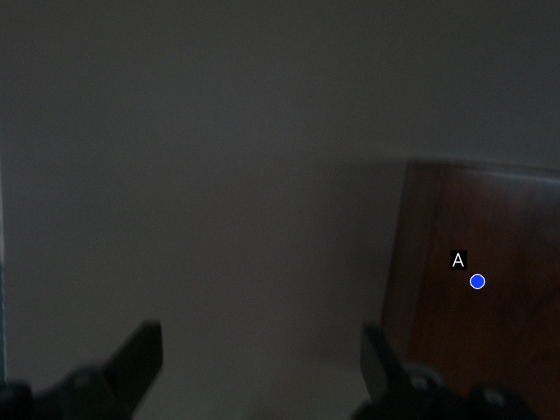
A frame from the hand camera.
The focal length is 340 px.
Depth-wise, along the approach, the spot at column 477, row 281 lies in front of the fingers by 22.2 cm.
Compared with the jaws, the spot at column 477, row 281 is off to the right.
